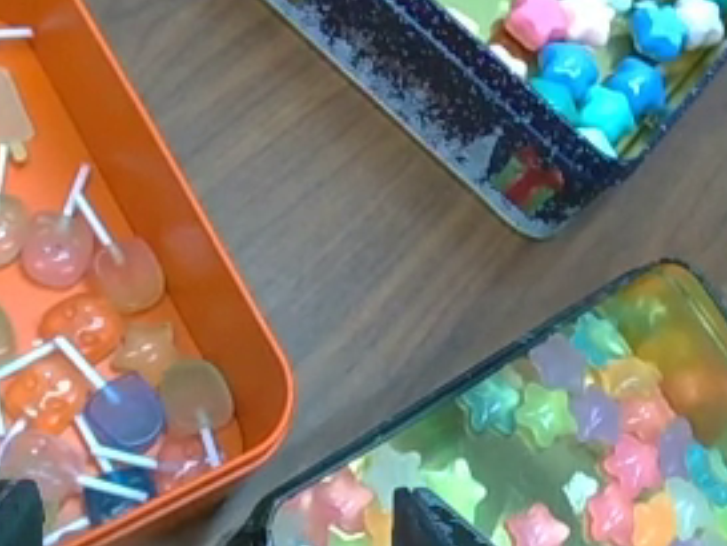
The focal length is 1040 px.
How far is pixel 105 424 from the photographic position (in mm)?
292

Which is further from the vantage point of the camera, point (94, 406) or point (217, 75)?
point (217, 75)

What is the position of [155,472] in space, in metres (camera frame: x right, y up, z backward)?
(-0.061, -0.058, -0.296)

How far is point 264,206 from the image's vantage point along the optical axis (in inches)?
13.82

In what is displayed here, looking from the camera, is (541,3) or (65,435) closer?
(65,435)

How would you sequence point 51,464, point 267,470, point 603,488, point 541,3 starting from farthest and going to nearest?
point 541,3, point 603,488, point 267,470, point 51,464

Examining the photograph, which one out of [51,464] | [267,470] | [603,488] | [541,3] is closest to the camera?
[51,464]

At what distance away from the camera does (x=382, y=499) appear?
0.31 meters

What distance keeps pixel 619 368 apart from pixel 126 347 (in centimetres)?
16.8

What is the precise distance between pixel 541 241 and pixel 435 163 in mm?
48

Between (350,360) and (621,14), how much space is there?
7.81 inches

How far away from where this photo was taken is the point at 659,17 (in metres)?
0.43

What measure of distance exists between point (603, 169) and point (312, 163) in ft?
0.32

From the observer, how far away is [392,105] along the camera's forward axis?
1.245ft

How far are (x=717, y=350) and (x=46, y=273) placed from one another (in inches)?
8.35

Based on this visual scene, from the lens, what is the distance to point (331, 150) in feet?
1.22

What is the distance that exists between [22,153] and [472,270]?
157mm

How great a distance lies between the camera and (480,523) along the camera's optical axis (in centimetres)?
32.5

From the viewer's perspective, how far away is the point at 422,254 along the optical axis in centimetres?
36.5

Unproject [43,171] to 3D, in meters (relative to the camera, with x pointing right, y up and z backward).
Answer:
(-0.102, 0.032, -0.326)

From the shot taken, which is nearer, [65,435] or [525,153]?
[65,435]

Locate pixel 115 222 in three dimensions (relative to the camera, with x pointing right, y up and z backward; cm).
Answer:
(-7.9, 1.6, -32.8)

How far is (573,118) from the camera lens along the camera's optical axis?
396mm
